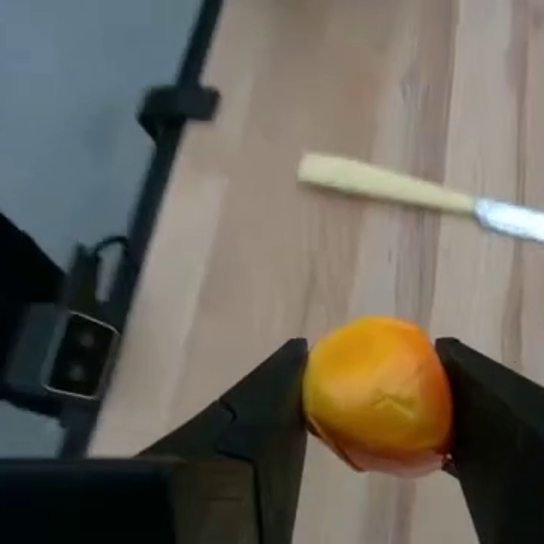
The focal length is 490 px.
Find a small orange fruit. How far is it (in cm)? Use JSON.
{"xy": [377, 395], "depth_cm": 8.6}
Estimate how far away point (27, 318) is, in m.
0.26
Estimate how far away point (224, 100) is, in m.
0.35
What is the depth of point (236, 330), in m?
0.29
